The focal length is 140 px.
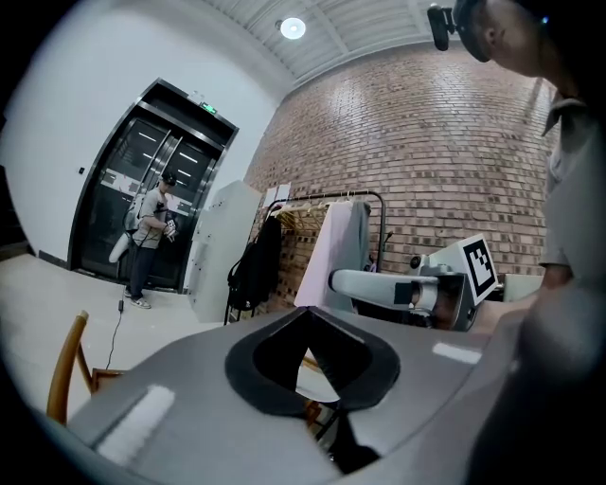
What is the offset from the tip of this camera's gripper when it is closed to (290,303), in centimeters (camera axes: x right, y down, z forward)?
(-12.6, 50.8, 108.3)

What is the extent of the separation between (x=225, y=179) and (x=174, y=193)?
0.93m

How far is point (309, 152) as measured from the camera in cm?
157.4

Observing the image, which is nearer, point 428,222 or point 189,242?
point 428,222

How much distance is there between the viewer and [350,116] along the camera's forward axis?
4.332ft

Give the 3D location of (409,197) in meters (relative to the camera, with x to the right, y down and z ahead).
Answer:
(0.716, -0.288, 0.817)

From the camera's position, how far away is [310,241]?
1244 mm

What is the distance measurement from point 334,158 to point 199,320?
2420 millimetres

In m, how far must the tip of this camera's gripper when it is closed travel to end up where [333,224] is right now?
0.53

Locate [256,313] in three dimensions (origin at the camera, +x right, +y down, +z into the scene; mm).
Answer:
(-518, 798, 1415)

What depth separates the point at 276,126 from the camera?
2491mm

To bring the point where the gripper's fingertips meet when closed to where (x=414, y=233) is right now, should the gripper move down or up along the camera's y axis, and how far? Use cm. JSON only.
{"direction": "up", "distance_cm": 9.4}

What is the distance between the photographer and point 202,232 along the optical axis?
5.121 feet

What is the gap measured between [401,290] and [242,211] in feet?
6.23

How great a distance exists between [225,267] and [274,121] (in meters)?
3.24

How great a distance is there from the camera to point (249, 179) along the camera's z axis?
2404 millimetres

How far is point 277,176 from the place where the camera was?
1824 mm

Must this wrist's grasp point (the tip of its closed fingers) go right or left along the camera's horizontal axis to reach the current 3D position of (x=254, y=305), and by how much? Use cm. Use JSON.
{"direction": "left", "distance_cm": 43.6}

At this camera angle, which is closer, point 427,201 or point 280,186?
point 427,201

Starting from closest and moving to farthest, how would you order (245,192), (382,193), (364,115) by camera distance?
(382,193) → (364,115) → (245,192)

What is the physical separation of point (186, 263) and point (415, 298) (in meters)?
2.74

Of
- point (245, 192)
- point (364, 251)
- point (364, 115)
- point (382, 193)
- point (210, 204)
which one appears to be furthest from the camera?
point (210, 204)

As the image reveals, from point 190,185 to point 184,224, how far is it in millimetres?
691

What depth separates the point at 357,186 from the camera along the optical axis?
1.08 metres

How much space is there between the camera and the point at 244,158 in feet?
8.41

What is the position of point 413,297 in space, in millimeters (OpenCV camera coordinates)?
(97, 51, 103)

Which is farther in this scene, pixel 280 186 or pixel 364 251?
pixel 280 186
